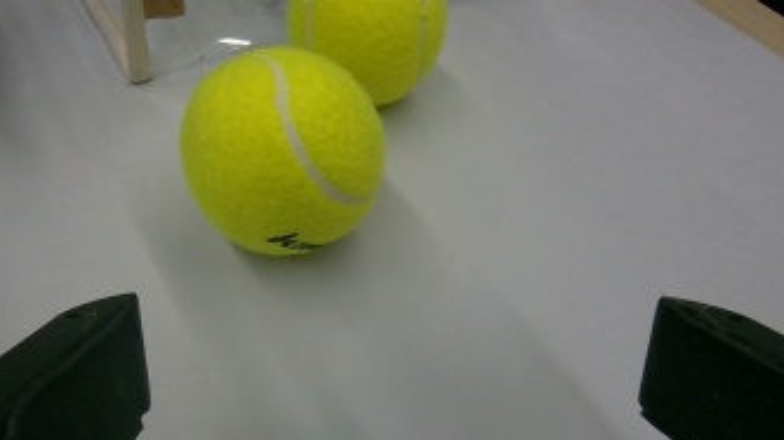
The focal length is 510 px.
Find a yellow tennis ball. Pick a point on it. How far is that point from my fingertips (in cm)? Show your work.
Where the fingertips would meet: at (390, 311), depth ≈ 11.2 cm
Yellow tennis ball: at (283, 140), depth ≈ 14.0 cm
Forward = object depth − fingertip depth = 14.0 − 11.2 = 2.8 cm
Right of the fingertips ≈ -2.7 cm
Down from the fingertips ≈ -4.5 cm
Total distance = √(forward² + right² + down²) = √(2.8² + (-2.7)² + (-4.5)²) = 5.9 cm
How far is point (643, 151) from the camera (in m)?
0.241
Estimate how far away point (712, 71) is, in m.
0.283
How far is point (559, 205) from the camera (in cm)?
21.7
